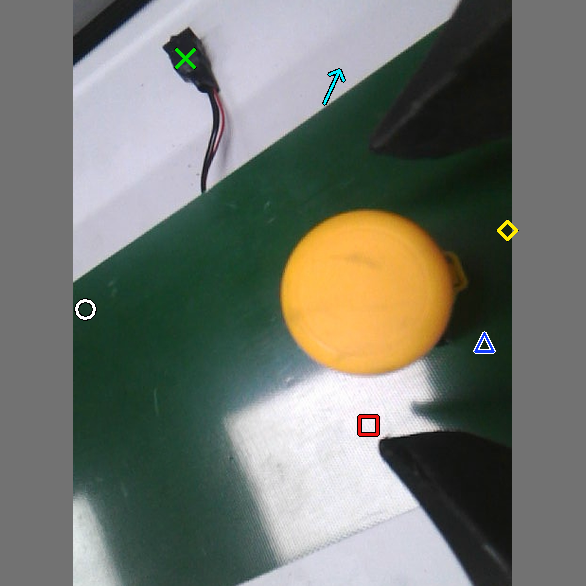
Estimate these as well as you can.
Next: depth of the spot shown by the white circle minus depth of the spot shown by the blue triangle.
5.1 centimeters
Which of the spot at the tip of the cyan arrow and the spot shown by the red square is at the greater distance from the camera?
The spot at the tip of the cyan arrow
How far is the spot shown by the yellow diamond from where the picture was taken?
16.7 centimeters
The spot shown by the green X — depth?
28.2 centimeters
